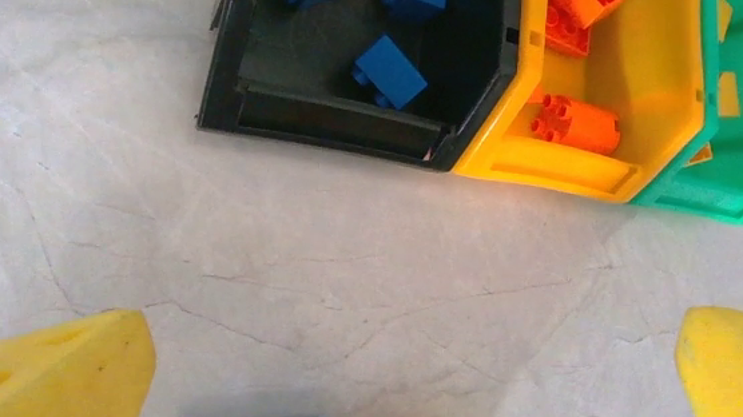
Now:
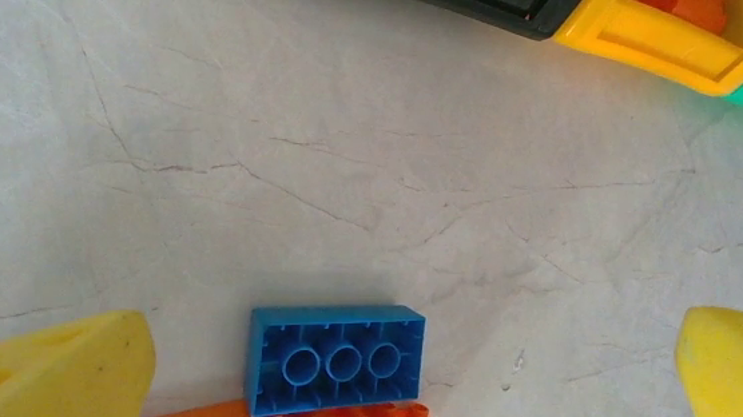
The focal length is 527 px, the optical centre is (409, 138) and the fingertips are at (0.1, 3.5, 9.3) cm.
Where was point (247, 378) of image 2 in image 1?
out of view
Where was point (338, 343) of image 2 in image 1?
out of view
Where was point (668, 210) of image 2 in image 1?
[587, 306]
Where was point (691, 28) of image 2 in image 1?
[578, 152]
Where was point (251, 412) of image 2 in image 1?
out of view
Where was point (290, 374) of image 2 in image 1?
out of view
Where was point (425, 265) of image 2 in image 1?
[347, 378]
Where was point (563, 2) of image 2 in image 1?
[453, 145]
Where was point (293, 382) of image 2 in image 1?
out of view
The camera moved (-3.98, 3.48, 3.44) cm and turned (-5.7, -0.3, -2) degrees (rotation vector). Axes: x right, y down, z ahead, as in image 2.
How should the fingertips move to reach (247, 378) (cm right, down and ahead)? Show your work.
Same point in image 1: out of view, so can't triangulate
Depth by eye ≈ 19.2 cm
Right of the camera ≈ -5.9 cm
Down from the camera ≈ 8.9 cm
From the fingertips = (right, down, depth) - fingertips = (-5.9, 8.9, 19.2) - (0.1, 3.5, 9.3) = (-6.0, 5.4, 9.9) cm
Is that point where the fingertips would close? no
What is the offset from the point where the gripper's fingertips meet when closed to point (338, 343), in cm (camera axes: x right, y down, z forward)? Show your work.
Same point in image 1: out of view, so can't triangulate
Depth by eye ≈ 19.0 cm
Right of the camera = (x - centre x) · depth / focal length = (338 - 409) · 19.0 / 527 = -2.6 cm
Down from the camera = (y - centre y) · depth / focal length = (343 - 138) · 19.0 / 527 = 7.4 cm
From the fingertips = (right, down, depth) - fingertips = (-2.6, 7.4, 19.0) - (0.1, 3.5, 9.3) = (-2.7, 3.9, 9.7) cm
Is that point where the fingertips would close? no
